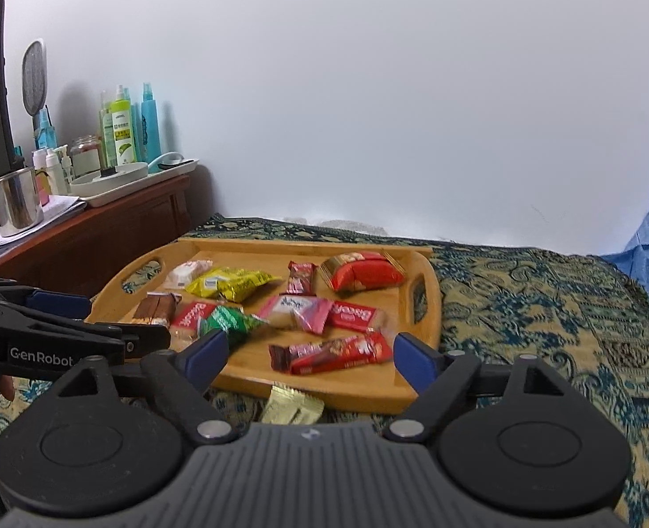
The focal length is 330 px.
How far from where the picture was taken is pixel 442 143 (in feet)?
1.709

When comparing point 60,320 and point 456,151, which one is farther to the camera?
point 456,151

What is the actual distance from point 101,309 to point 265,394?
222 millimetres

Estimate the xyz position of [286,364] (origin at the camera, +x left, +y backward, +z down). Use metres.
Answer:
(0.029, -0.247, 0.077)

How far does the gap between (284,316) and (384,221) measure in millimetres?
378

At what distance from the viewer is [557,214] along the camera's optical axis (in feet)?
1.632

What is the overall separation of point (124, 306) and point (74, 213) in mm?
221

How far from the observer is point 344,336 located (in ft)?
0.953

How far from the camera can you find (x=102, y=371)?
69 mm

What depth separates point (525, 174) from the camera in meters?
0.492

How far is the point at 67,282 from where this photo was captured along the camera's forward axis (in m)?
0.386

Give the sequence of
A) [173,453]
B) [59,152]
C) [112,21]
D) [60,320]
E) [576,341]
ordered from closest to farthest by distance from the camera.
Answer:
[173,453], [60,320], [576,341], [59,152], [112,21]

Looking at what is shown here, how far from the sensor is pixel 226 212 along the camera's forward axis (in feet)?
2.355

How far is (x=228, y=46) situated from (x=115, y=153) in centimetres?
35.7

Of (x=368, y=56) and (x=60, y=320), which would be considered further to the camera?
(x=368, y=56)

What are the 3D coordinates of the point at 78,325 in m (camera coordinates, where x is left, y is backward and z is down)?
(0.114, -0.121, 0.030)

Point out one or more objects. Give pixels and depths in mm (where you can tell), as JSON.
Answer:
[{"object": "wooden tray", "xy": [315, 243]}, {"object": "pale gold packet", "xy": [291, 403], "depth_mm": 206}, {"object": "steel mug", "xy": [13, 202]}, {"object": "red-brown bar", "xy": [333, 352], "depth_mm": 249}, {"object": "yellow packet", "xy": [231, 283], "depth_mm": 339}]

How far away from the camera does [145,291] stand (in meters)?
0.366
